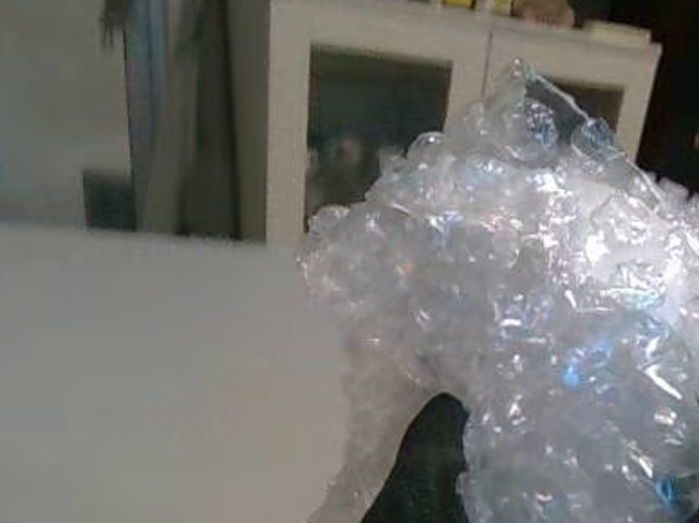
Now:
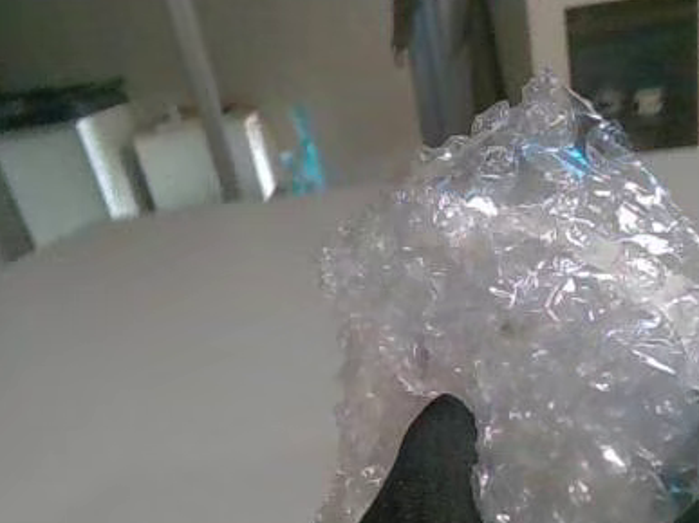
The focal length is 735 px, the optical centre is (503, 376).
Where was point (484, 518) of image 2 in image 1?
moved
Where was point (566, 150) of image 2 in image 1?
moved
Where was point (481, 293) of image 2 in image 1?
moved
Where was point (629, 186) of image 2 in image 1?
moved
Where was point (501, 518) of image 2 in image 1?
moved
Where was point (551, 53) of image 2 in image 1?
[290, 87]
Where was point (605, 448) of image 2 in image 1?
moved
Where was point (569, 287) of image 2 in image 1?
moved
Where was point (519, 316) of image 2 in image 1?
moved
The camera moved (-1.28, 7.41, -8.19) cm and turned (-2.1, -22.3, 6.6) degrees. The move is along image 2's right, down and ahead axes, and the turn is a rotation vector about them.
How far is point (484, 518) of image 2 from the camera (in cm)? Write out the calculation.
Match in image 1: it moved, so can't triangulate
Depth by eye ≈ 7.6 cm
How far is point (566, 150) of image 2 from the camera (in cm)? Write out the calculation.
Match in image 1: it moved, so can't triangulate
Depth by eye ≈ 10.8 cm
